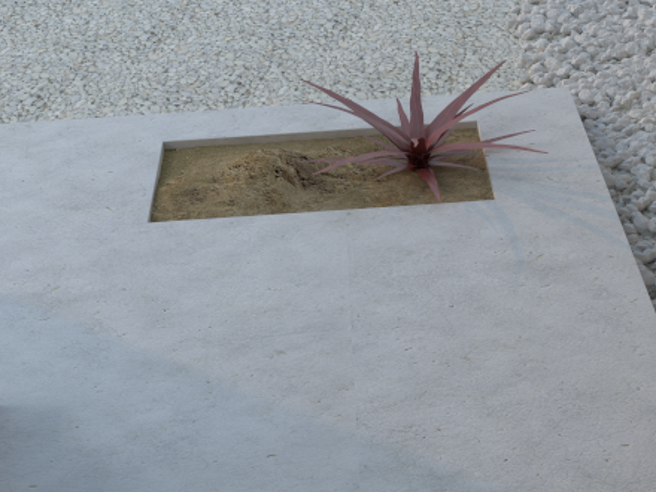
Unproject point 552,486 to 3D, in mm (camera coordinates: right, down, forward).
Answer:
(480, 508, 2765)

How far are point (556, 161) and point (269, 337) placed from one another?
4.04ft

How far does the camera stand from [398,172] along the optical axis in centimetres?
418

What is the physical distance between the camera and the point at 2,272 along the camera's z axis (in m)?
3.75

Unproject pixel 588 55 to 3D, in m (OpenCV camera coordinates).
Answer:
(0.97, -0.69, 5.05)

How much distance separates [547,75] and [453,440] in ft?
7.42

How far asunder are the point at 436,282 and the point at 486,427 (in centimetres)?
65

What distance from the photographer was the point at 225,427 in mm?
3043

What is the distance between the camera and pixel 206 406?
10.2ft

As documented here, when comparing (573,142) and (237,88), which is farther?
(237,88)

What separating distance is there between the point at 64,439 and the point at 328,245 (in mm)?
1036

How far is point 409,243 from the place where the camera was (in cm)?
373

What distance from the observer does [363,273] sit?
11.8ft

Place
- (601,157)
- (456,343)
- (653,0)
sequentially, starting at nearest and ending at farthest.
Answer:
(456,343) → (601,157) → (653,0)

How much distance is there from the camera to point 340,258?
3686 mm

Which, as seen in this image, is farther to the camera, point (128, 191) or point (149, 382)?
point (128, 191)

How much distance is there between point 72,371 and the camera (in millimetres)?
3290

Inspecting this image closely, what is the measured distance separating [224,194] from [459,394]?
1.24m

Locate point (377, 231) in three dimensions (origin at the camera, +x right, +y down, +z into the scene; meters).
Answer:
(0.14, -0.04, 3.80)

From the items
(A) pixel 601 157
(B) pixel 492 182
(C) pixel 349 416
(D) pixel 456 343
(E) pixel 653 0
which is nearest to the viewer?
(C) pixel 349 416

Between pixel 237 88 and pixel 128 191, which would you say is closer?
pixel 128 191

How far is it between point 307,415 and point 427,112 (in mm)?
1686

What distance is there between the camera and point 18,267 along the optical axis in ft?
12.4
